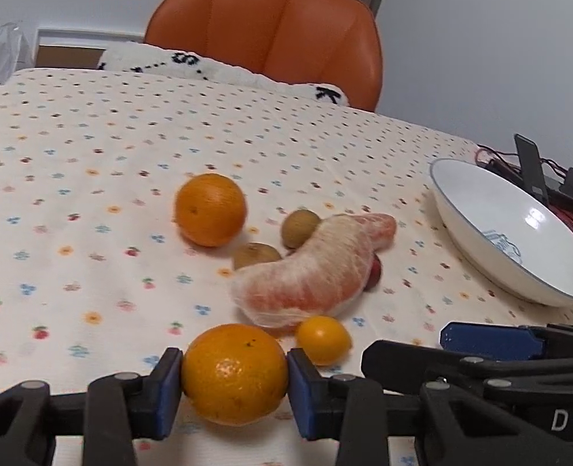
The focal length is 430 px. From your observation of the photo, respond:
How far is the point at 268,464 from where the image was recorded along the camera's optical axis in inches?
5.97

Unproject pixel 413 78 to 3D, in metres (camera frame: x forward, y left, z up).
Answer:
(1.538, -0.500, 0.598)

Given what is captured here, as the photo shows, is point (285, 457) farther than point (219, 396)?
Yes

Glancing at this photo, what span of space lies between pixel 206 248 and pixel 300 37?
709 mm

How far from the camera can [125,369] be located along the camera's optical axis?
0.165 m

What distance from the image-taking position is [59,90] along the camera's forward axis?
37.3 cm

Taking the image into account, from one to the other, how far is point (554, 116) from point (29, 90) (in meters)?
1.203

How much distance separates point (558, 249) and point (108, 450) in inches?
18.17

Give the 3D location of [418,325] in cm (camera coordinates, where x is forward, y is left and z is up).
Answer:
(25.2, -8.2, -5.6)

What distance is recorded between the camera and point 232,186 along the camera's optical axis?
0.787 ft

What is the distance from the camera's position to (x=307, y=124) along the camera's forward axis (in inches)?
18.81

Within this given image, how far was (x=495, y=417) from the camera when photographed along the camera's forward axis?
3.13 inches

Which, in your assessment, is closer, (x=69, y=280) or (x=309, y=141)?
(x=69, y=280)

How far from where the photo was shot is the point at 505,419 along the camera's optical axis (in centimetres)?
7.7

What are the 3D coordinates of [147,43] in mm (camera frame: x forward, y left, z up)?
(749, 262, 375)

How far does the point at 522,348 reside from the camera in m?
0.191

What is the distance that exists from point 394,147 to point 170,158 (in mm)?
295

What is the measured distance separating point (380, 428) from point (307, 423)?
0.098ft

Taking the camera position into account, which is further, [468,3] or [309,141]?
[468,3]

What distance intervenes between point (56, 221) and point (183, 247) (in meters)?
0.077

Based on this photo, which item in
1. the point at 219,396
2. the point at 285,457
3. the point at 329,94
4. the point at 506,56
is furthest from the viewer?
the point at 506,56

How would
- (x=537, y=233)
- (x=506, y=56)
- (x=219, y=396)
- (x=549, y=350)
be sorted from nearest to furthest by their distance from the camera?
1. (x=219, y=396)
2. (x=549, y=350)
3. (x=537, y=233)
4. (x=506, y=56)

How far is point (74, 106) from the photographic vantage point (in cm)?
35.1
